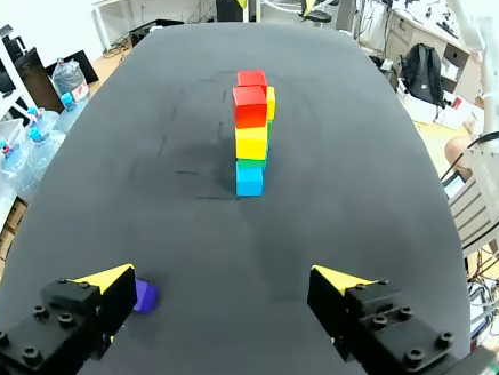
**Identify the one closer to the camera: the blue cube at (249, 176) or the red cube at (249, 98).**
the red cube

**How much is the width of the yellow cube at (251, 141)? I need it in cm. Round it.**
Close to 3 cm.

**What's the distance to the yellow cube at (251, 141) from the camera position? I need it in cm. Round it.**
Around 23 cm.

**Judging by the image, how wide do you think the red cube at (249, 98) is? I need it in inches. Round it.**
Probably around 1 in.

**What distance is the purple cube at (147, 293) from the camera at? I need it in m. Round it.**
0.21 m from the camera.

